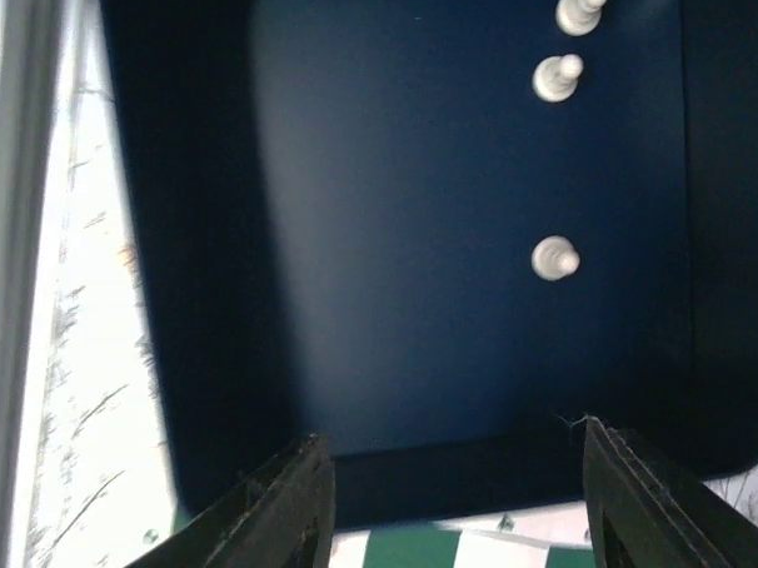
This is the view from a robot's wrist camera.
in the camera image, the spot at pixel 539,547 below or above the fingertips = below
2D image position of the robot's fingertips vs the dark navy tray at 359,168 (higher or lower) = lower
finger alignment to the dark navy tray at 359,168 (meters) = 0.042 left and 0.022 up
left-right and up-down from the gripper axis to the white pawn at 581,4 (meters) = 0.036 right and 0.076 up
